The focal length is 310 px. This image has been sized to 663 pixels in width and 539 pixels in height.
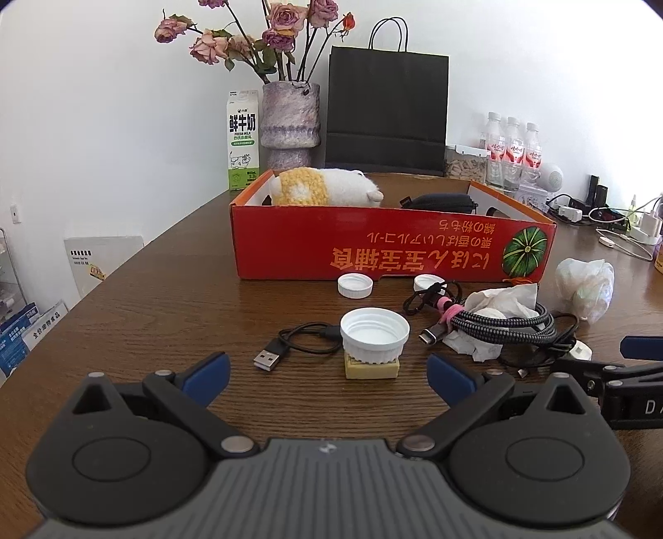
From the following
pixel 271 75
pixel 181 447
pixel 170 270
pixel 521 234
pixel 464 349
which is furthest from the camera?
pixel 271 75

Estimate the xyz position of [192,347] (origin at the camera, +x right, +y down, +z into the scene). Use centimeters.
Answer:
(-9.5, 4.9, 19.8)

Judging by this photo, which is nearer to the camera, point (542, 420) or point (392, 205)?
point (542, 420)

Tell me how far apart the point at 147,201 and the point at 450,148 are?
0.827 m

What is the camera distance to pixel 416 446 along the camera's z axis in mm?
58

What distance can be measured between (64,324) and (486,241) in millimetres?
403

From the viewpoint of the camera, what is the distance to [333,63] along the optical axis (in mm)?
535

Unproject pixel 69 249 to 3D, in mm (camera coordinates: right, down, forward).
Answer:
(-985, -105, 868)

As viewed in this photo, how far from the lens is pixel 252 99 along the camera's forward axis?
58.9 cm

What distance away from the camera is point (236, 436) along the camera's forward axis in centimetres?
6.2

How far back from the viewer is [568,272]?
0.221 m

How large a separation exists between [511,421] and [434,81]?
2.177ft

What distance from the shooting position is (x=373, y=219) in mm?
254

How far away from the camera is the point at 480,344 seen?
0.185 metres

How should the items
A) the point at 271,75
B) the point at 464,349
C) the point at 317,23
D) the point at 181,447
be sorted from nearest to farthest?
the point at 181,447, the point at 464,349, the point at 317,23, the point at 271,75

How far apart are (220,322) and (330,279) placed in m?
0.108

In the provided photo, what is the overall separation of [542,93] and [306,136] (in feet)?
2.178

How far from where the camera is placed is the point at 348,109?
0.575 m

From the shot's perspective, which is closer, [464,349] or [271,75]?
[464,349]

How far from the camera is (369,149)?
0.607m

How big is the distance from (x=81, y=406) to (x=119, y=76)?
999 millimetres

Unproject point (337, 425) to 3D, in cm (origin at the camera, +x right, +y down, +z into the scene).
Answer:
(0.4, 7.7, 14.9)

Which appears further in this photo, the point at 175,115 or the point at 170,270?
the point at 175,115
